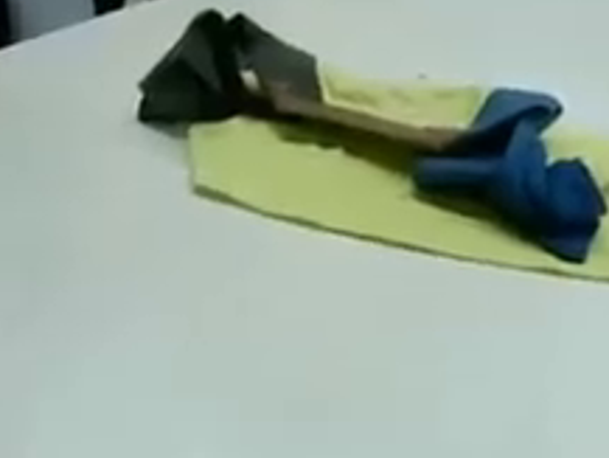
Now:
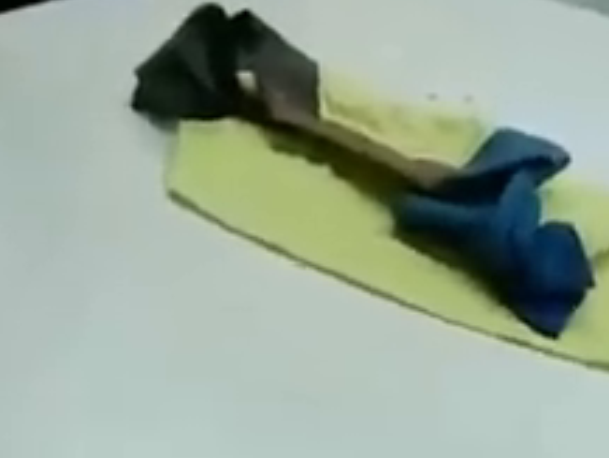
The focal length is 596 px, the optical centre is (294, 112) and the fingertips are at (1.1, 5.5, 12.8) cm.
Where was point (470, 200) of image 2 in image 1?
[481, 155]
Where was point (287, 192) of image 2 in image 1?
[306, 173]
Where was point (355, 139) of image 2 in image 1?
[361, 118]
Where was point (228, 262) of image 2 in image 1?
[259, 241]
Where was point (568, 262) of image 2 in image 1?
[580, 194]
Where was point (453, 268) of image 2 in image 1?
[475, 217]
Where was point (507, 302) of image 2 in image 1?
[531, 237]
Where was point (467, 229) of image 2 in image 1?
[483, 180]
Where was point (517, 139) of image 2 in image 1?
[513, 95]
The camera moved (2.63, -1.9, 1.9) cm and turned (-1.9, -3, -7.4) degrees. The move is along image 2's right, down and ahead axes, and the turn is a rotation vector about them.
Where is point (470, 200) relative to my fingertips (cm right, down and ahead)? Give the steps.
Same point in image 1: (481, 155)
Lens distortion: small
Without the rotation = (481, 155) rotated by (1.9, 3, 7.4) degrees = (509, 162)
Parallax in x = 509 - 470 = 39 px
Pixels from centre = 509 - 294 = 215 px
Depth = (focal length * move right - pixels from centre * move ahead) / parallax = (596 * 2.63 - 215 * 1.9) / 39 = (1567.48 - 408.5) / 39 = 1158.98 / 39 = 29.7 cm
Right of the camera ~ 9.1 cm
Down from the camera ~ 4.6 cm
From the fingertips = (right, down, depth) - fingertips = (9.1, 4.6, 29.7) - (1.1, 5.5, 12.8) = (8.0, -0.9, 16.9) cm
Between the fingers? no
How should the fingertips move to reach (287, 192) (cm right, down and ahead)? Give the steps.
Same point in image 1: (306, 173)
Lens distortion: small
Without the rotation = (306, 173) rotated by (1.9, 3, 7.4) degrees = (330, 156)
Parallax in x = 330 - 287 = 43 px
Pixels from centre = 330 - 294 = 36 px
Depth = (focal length * move right - pixels from centre * move ahead) / parallax = (596 * 2.63 - 36 * 1.9) / 43 = (1567.48 - 68.4) / 43 = 1499.08 / 43 = 34.9 cm
Right of the camera = (x - centre x) * depth / focal length = (287 - 294) * 34.9 / 596 = -0.4 cm
Down from the camera = (y - centre y) * depth / focal length = (192 - 112) * 34.9 / 596 = 4.7 cm
From the fingertips = (right, down, depth) - fingertips = (-0.4, 4.7, 34.9) - (1.1, 5.5, 12.8) = (-1.5, -0.8, 22.1) cm
Between the fingers? no
